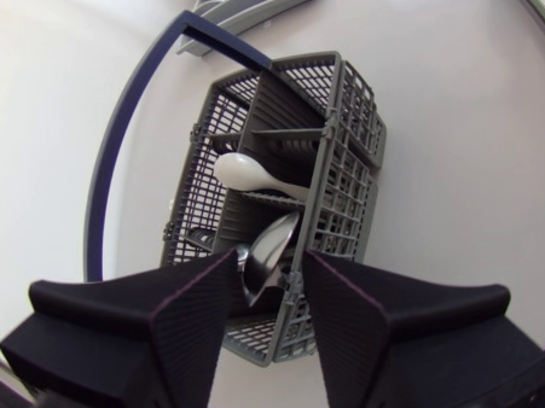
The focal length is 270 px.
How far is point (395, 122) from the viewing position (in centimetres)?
25.0

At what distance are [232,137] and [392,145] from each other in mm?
155

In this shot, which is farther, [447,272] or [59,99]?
[59,99]

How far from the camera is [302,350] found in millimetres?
181

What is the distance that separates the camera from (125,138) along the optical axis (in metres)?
0.685

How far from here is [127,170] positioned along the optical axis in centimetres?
68.0

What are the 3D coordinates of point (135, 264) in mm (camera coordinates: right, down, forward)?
(-295, 137, 535)

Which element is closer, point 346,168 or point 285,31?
point 346,168

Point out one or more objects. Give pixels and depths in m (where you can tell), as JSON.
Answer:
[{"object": "white spoon", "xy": [250, 172], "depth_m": 0.198}, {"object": "metal spoon", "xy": [271, 248]}]

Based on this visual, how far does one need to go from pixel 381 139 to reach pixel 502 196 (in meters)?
0.130

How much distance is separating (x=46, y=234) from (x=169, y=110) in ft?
1.416

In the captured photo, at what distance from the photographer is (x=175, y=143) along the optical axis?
0.524 m

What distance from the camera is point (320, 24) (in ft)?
1.116

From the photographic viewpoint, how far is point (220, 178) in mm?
200

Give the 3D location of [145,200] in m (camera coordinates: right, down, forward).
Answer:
(-0.279, -0.003, 0.558)

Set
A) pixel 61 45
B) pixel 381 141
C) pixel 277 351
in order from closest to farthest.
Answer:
pixel 277 351, pixel 381 141, pixel 61 45

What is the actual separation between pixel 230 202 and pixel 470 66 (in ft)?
0.895

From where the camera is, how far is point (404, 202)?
0.764 feet
